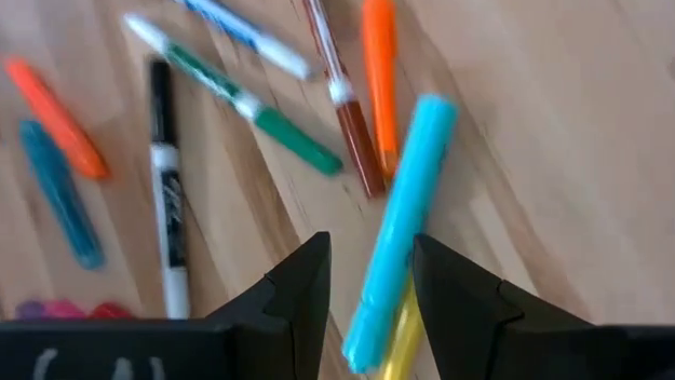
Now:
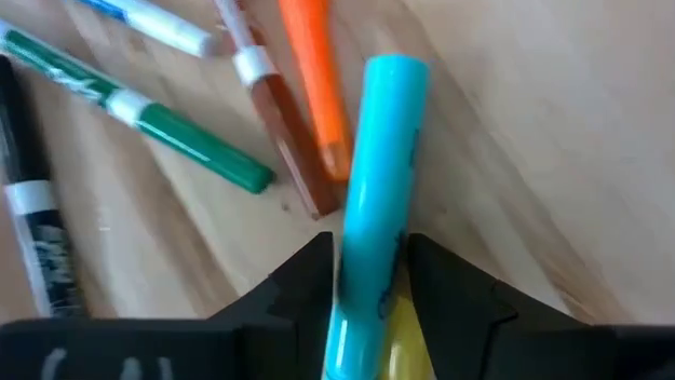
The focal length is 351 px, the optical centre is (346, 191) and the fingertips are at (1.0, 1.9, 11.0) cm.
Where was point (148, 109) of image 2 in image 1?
[257, 106]
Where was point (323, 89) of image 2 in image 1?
[386, 114]
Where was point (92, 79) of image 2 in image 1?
[221, 80]
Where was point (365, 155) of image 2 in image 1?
[407, 165]
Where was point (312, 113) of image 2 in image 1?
[376, 129]
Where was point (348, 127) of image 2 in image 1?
[398, 142]
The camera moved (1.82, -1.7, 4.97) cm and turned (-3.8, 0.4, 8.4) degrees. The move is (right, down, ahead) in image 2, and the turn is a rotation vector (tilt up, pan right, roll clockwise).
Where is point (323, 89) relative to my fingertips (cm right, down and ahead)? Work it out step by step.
Match in image 1: (386, 114)
Lens distortion: small
Corrected for the turn = (386, 114) rotated by (3.8, -0.4, -8.4) degrees = (371, 84)
Parallax in x = 371 - 323 = 48 px
Pixels from centre = 371 - 346 = 25 px
Depth = (focal length * move right - pixels from centre * move ahead) / parallax = (351 * 1.82 - 25 * 4.97) / 48 = (638.82 - 124.25) / 48 = 514.57 / 48 = 10.7 cm
Right of the camera = (x - centre x) * depth / focal length = (323 - 346) * 10.7 / 351 = -0.7 cm
Down from the camera = (y - centre y) * depth / focal length = (89 - 191) * 10.7 / 351 = -3.1 cm
Offset = (right, down, depth) - fingertips = (-0.7, -3.1, 10.7) - (1.0, 1.9, 11.0) = (-1.7, -5.0, -0.3) cm
Between the fingers? no
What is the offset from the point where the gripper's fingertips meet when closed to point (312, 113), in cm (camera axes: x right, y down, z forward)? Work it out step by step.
Match in image 1: (376, 129)
Lens distortion: small
Corrected for the turn = (376, 129) rotated by (3.8, -0.4, -8.4) degrees = (363, 101)
Parallax in x = 363 - 312 = 51 px
Pixels from centre = 363 - 346 = 17 px
Depth = (focal length * move right - pixels from centre * move ahead) / parallax = (351 * 1.82 - 17 * 4.97) / 51 = (638.82 - 84.49) / 51 = 554.33 / 51 = 10.9 cm
Right of the camera = (x - centre x) * depth / focal length = (312 - 346) * 10.9 / 351 = -1.1 cm
Down from the camera = (y - centre y) * depth / focal length = (113 - 191) * 10.9 / 351 = -2.4 cm
Offset = (right, down, depth) - fingertips = (-1.1, -2.4, 10.9) - (1.0, 1.9, 11.0) = (-2.1, -4.3, -0.1) cm
Between the fingers? no
